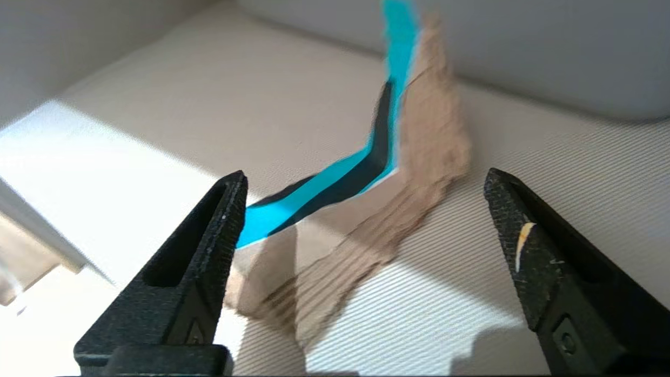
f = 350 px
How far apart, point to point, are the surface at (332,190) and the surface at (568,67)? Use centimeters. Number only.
11.3
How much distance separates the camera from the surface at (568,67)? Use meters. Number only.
0.145
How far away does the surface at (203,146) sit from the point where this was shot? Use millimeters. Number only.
183
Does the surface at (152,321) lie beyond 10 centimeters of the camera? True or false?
false
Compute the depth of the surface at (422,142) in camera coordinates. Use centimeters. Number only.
14.4
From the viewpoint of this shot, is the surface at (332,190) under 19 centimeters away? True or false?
true
